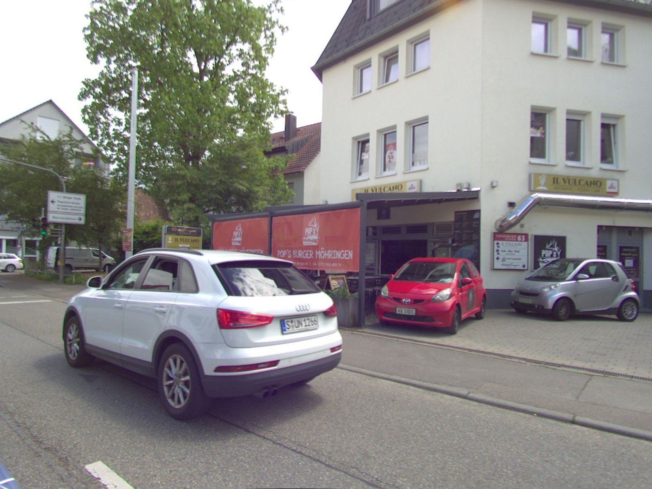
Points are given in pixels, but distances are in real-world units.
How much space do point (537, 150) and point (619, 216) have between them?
3233mm

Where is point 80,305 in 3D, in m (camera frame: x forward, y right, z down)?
(11.60, -7.32, 1.77)

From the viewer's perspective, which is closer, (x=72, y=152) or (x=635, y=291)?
(x=635, y=291)

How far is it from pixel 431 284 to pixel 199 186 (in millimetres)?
14477

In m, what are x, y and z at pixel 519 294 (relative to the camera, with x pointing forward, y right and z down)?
(11.03, 5.02, 1.25)

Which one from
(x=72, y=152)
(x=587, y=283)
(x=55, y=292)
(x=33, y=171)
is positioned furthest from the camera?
(x=72, y=152)

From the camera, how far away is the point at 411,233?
14.1 meters

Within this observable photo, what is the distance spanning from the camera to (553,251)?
1253 cm

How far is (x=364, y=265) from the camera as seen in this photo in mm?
8572

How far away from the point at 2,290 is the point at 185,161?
10.4 meters

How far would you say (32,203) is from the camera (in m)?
19.0

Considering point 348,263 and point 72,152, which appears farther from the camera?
point 72,152

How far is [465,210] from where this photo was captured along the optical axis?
41.0 ft

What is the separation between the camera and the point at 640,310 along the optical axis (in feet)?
35.0

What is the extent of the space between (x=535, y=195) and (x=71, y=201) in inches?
764

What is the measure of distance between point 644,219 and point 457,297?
937 centimetres

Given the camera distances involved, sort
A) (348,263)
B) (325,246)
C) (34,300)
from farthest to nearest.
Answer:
(34,300), (325,246), (348,263)

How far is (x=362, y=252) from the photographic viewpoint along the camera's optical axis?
866cm

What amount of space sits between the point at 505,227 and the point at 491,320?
3428mm

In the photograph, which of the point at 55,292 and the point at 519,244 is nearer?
the point at 519,244

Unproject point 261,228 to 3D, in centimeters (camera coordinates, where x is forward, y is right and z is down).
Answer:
(1153, -185, -44)

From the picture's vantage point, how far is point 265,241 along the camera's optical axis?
11393 millimetres

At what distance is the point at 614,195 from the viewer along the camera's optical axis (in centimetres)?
1327
